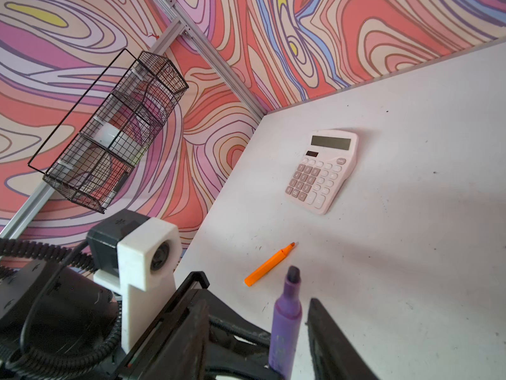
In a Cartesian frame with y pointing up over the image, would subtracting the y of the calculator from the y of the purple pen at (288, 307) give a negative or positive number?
negative
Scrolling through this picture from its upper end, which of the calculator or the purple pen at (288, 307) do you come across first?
the calculator
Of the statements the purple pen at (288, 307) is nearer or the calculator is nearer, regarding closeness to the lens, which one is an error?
the calculator is nearer
